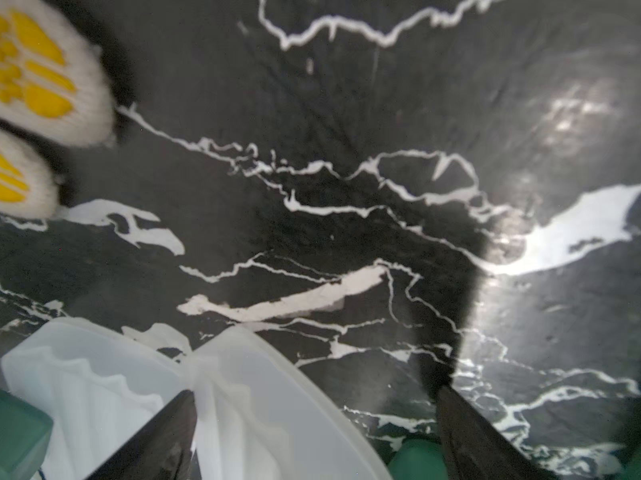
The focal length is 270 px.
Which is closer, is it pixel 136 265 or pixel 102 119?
pixel 102 119

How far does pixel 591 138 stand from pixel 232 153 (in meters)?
0.076

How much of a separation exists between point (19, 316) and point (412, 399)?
17.0cm

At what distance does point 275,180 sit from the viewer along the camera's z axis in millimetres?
68

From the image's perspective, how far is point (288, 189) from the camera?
0.068 m

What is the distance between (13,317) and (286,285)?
0.134m

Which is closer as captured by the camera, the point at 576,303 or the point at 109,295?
the point at 576,303

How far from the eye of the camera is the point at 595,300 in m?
0.068

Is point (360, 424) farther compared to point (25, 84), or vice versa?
point (360, 424)

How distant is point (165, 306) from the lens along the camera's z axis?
0.322 ft

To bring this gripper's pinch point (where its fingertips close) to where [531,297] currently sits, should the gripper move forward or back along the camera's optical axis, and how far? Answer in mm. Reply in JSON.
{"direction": "back", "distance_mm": 23}

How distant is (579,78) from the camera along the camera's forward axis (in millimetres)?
49

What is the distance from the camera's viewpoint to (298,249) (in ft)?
0.251

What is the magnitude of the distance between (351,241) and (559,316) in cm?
5.9

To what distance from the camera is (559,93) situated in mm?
50

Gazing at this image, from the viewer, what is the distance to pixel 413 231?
0.068m

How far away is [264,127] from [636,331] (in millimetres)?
107

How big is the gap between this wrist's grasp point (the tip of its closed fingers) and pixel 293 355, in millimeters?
16

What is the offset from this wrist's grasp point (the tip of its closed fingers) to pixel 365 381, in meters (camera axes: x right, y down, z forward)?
(0.016, -0.003, 0.004)

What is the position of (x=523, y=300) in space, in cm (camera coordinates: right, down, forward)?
(5.4, 1.5, 7.2)

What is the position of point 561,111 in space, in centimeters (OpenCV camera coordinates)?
(4.6, -2.3, 5.2)

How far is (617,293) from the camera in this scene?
6.6 cm

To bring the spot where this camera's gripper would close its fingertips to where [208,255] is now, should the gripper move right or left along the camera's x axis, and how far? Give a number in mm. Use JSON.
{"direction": "left", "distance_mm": 35}

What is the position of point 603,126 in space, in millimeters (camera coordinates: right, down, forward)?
(54, -20, 51)

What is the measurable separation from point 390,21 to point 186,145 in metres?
0.052
